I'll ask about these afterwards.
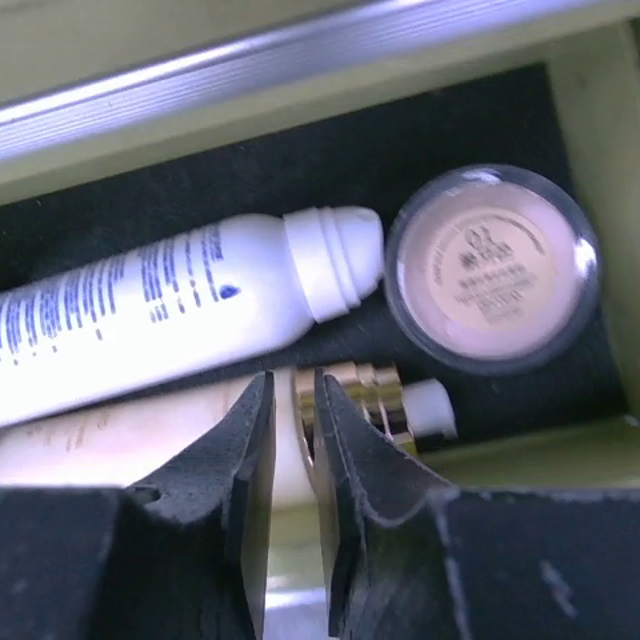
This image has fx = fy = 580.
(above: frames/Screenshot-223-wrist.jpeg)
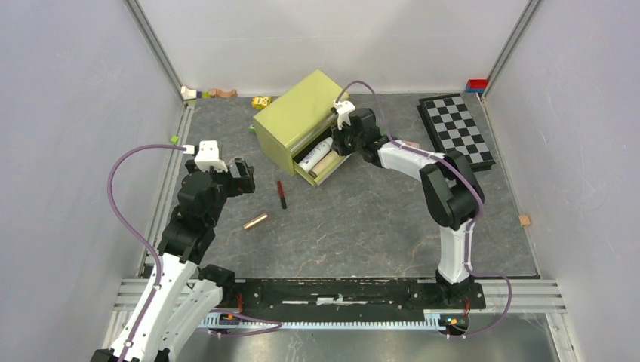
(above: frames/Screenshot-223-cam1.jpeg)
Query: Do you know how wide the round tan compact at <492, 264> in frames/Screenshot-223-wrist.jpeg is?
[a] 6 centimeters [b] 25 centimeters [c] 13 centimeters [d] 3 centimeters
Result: [a] 6 centimeters
